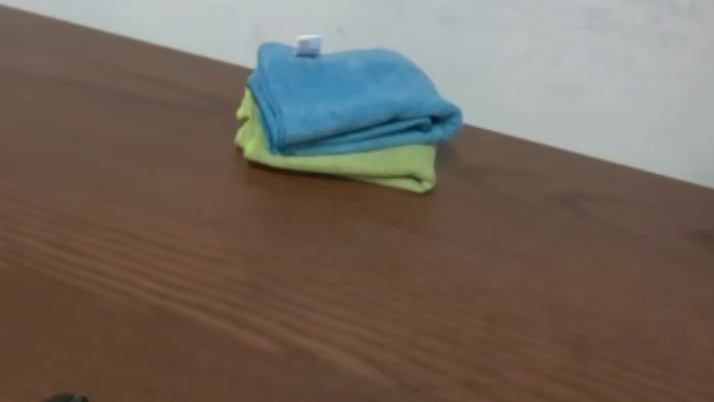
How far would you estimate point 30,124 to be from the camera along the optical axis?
50.0 cm

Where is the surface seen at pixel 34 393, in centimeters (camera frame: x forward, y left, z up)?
(29.5, 14.7, -8.8)

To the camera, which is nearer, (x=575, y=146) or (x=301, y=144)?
(x=301, y=144)

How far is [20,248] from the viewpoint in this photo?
0.377m

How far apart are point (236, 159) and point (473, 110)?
0.884ft

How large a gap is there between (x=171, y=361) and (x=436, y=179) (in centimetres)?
27.2

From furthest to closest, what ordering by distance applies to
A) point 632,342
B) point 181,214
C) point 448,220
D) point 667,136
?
1. point 667,136
2. point 448,220
3. point 181,214
4. point 632,342

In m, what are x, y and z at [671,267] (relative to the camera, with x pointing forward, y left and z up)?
(0.463, -0.235, -0.050)

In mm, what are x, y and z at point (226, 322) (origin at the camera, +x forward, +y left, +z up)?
(349, 70, -66)

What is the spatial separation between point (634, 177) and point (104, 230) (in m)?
0.454

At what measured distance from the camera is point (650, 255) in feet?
1.547

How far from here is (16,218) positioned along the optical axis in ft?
1.310

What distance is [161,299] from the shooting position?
1.176 ft

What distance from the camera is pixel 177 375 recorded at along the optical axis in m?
0.315

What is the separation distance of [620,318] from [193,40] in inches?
20.64

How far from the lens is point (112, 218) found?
0.413m

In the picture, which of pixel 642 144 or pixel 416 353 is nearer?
pixel 416 353

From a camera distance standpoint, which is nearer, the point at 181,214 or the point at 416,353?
the point at 416,353

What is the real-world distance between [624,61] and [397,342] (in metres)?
0.393

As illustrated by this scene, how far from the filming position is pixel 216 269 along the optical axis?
386mm

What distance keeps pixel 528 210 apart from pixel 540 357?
16.6 cm

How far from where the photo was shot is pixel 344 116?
1.567ft

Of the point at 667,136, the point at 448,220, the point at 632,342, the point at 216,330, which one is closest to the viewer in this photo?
the point at 216,330
